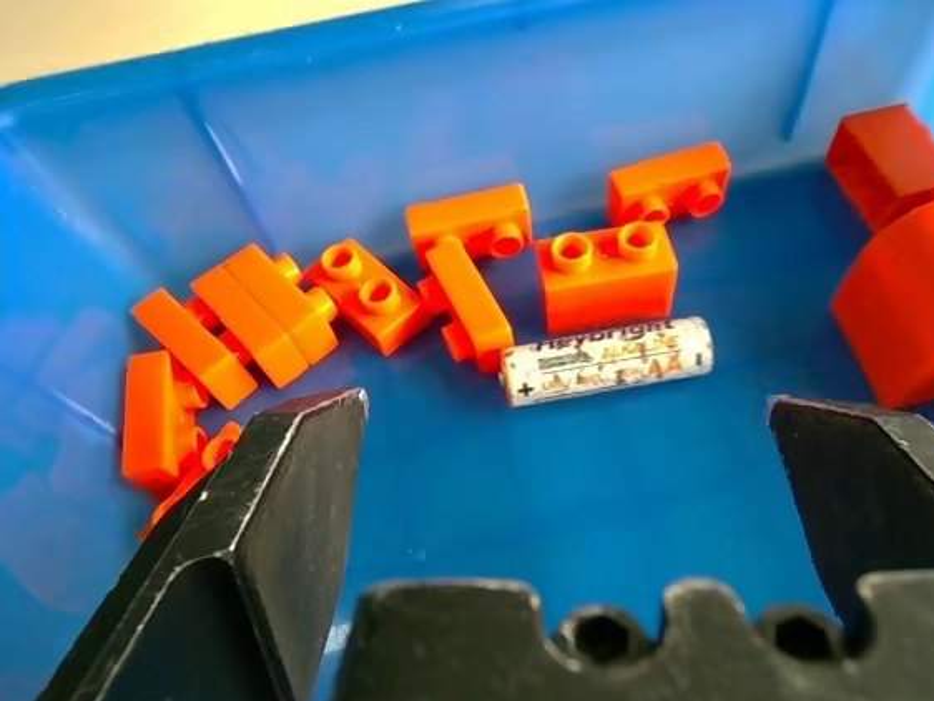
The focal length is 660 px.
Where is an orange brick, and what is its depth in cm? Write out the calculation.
Location: (615, 274)
Endpoints: (543, 286), (677, 265)
Size in pixels = √((677 - 543)² + (286 - 265)²) = 136 px
Actual size ≈ 3.2 cm
Depth = focal length × actual size / size in pixels = 660 × 3.2 / 136 = 15.5 cm
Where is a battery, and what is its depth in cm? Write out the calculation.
Location: (648, 352)
Endpoints: (500, 378), (710, 341)
Size in pixels = √((710 - 500)² + (378 - 341)²) = 213 px
Actual size ≈ 5.0 cm
Depth = focal length × actual size / size in pixels = 660 × 5.0 / 213 = 15.5 cm
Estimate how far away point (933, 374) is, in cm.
13.5
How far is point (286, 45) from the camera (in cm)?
13.3
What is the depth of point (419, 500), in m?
0.153
